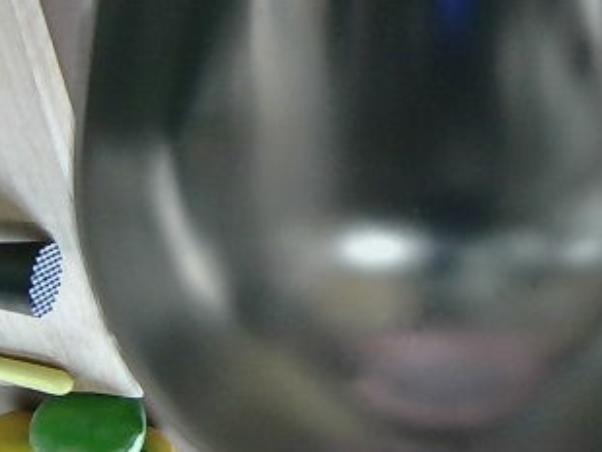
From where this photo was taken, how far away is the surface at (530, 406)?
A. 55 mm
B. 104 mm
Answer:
B
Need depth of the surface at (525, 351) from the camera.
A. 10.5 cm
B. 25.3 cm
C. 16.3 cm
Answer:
A
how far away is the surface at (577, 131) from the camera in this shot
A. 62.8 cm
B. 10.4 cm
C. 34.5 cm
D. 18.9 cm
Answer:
B
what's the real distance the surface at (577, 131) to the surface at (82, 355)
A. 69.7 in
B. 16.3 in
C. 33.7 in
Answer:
B
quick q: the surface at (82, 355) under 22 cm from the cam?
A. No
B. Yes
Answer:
A
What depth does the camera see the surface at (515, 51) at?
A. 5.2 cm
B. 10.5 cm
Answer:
B
